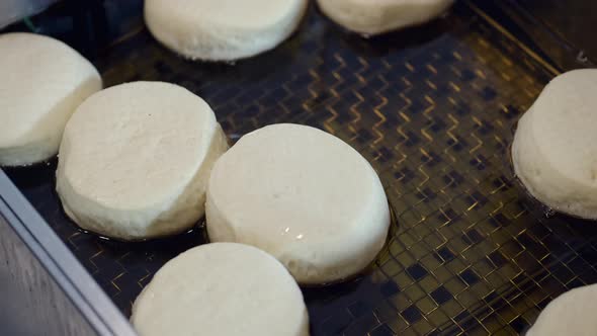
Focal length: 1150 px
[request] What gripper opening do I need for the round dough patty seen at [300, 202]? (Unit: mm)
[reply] Something like 83 mm.
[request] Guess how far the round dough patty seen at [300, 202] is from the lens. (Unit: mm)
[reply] Roughly 515 mm from the viewpoint.
